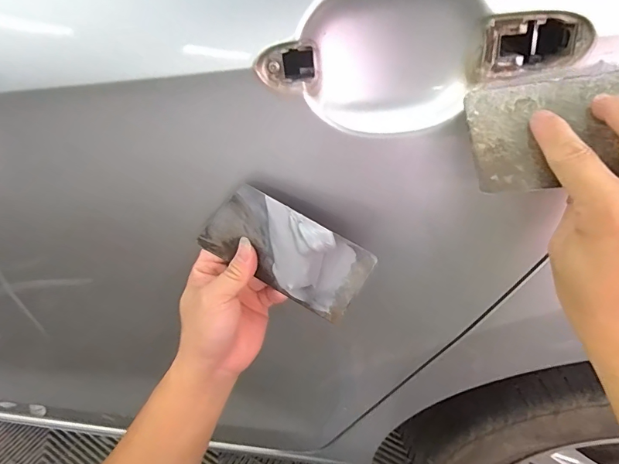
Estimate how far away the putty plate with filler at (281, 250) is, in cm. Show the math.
Edge pixels: (217, 210), (359, 292)
Real span ≈ 12.4 cm
Apparent span = √((359 − 217)² + (292 − 210)²) = 164 px
Focal length ≈ 430 px
Distance = focal length × real span / apparent span = 430 × 12.4 / 164 = 32.5 cm
